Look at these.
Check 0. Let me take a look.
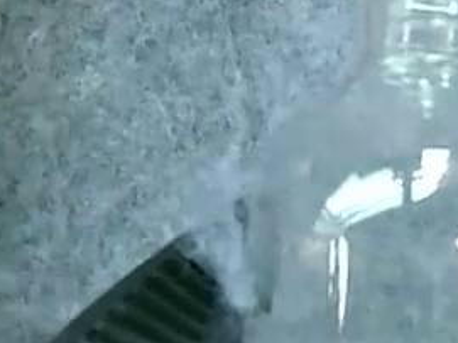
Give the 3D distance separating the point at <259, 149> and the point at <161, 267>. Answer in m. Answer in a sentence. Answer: The direct distance between the point at <259, 149> and the point at <161, 267> works out to 0.048m.
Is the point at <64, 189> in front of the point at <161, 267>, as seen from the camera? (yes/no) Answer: no
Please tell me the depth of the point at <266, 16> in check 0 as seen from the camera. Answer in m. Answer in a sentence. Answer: The depth of the point at <266, 16> in check 0 is 0.152m.
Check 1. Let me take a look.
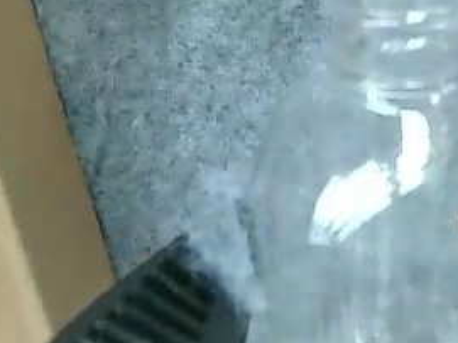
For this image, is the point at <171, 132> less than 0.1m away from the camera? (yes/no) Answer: no
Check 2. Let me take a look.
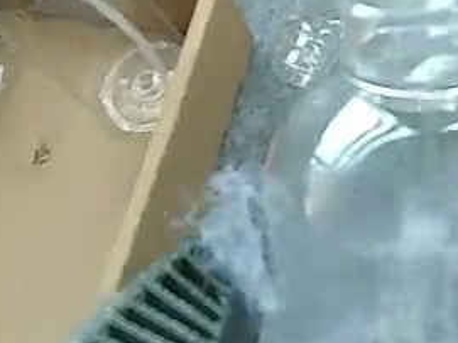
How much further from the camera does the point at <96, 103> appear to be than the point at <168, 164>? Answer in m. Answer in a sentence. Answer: The depth of the point at <96, 103> minus the depth of the point at <168, 164> comes out to 0.060m.
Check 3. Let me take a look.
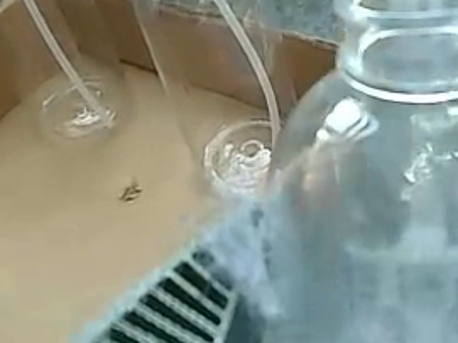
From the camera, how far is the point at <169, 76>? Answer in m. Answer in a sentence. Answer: In camera coordinates, the point at <169, 76> has a depth of 0.247m.
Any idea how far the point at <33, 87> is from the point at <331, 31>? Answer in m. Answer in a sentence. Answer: The Euclidean distance from the point at <33, 87> to the point at <331, 31> measures 0.125m.
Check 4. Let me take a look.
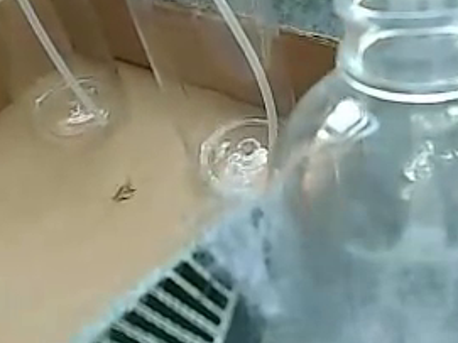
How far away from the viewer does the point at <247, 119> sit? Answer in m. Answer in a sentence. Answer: Seen from the camera, the point at <247, 119> lies at a depth of 0.259m.
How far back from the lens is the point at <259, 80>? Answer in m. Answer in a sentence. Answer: Judging by eye, the point at <259, 80> is 0.239m from the camera.
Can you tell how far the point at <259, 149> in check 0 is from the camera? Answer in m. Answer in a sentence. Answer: From where the picture was taken, the point at <259, 149> in check 0 is about 0.157m away.
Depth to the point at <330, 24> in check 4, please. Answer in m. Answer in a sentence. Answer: Along the camera's viewing axis, the point at <330, 24> in check 4 is 0.322m out.
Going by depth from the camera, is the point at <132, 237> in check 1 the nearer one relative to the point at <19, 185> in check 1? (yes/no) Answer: no
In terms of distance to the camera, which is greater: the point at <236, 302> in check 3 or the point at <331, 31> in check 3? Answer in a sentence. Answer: Comparing the point at <236, 302> in check 3 with the point at <331, 31> in check 3, the object at greater depth is the point at <331, 31> in check 3.
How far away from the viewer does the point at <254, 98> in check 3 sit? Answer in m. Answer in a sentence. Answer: The estimated depth of the point at <254, 98> in check 3 from the camera is 0.254m.
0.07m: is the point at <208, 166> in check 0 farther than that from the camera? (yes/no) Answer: yes
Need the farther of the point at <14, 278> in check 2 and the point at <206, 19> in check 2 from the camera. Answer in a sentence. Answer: In terms of distance to the camera, between the point at <14, 278> in check 2 and the point at <206, 19> in check 2 the larger belongs to the point at <14, 278> in check 2.
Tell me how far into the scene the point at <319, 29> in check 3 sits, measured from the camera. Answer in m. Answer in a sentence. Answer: The point at <319, 29> in check 3 appears at a camera distance of 0.329m.
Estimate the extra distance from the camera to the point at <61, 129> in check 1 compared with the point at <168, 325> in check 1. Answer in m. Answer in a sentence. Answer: The depth offset of the point at <61, 129> in check 1 relative to the point at <168, 325> in check 1 is 0.100m.
